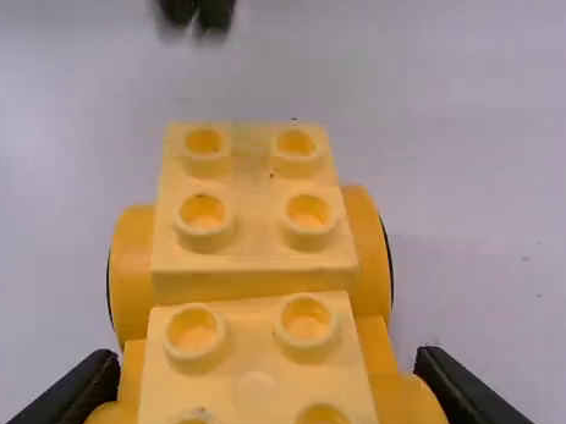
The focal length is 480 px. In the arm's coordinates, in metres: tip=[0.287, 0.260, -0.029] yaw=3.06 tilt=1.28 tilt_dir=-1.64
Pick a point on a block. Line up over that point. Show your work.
Block: at (258, 400)
Spot straight below the gripper: (275, 376)
Error right in the image ≈ -0.001 m
Error up in the image ≈ -0.015 m
Image right, in the arm's axes = (cos(yaw), sin(yaw)) = (cos(3.06), sin(3.06)) = (-0.997, 0.082)
Image up, in the arm's axes = (-sin(yaw), cos(yaw)) = (-0.082, -0.997)
Move = error right × image right + error up × image up = -0.001 × (-0.997, 0.082) + (-0.015) × (-0.082, -0.997) = (0.002, 0.015) m
Target = tip + move = (0.287, 0.260) + (0.002, 0.015) = (0.289, 0.275) m
Length of the move = √(0.002² + 0.015²) = 0.015 m
Lined up before moving (within 0.02 m)? 0.015 < 0.02, so yes
